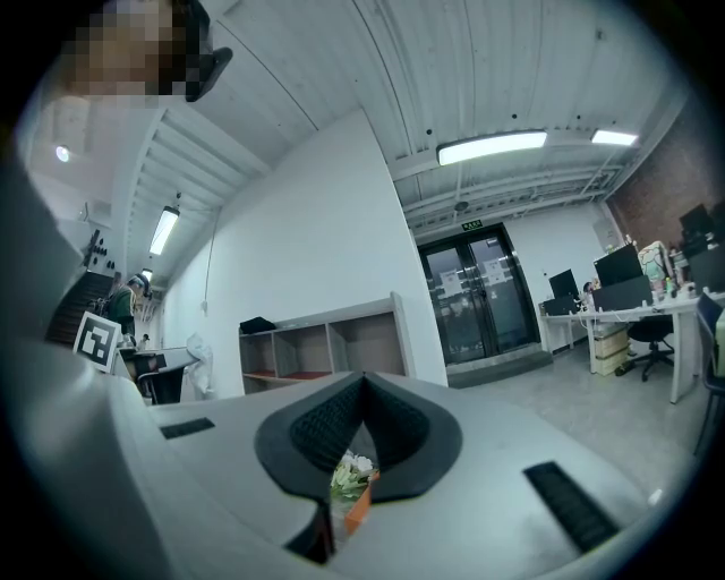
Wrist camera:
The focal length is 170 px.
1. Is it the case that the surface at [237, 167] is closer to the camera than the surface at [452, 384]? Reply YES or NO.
YES
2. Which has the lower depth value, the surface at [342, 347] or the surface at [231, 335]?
the surface at [342, 347]
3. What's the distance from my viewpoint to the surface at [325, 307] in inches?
29.7 inches
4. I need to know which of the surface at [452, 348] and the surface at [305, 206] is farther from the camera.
the surface at [452, 348]
